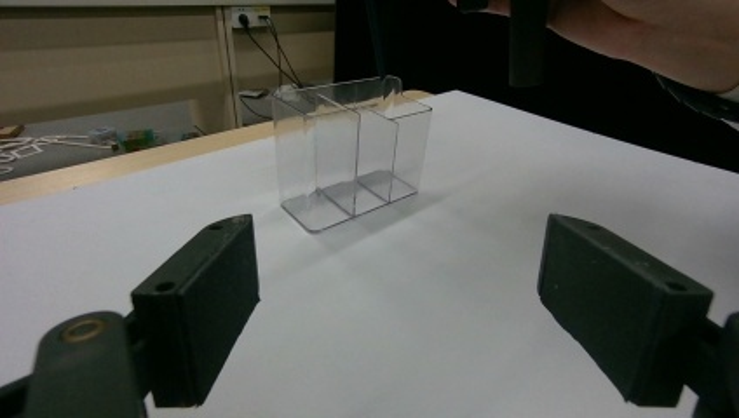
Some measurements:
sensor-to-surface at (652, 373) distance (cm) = 7.2
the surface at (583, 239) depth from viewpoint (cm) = 8.8
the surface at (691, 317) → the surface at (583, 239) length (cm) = 2.5
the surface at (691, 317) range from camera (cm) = 6.8
